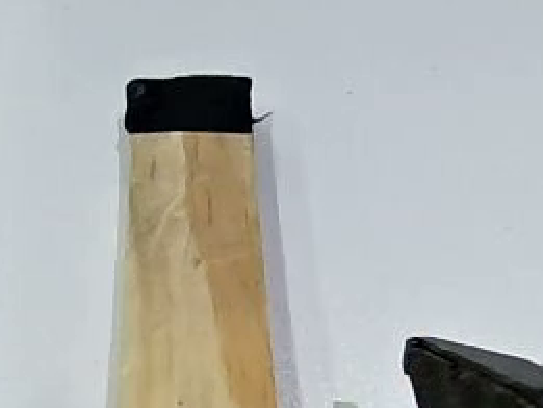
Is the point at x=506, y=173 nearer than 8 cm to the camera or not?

No

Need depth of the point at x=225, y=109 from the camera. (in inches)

I'd say 6.2 in.

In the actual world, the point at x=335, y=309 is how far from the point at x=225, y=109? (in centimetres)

I get 5.4 cm.

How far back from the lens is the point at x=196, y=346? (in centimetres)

That's 11.4 cm.

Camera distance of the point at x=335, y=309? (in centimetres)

About 14.0 cm.

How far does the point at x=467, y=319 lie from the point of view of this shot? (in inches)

Maybe 5.6 in.

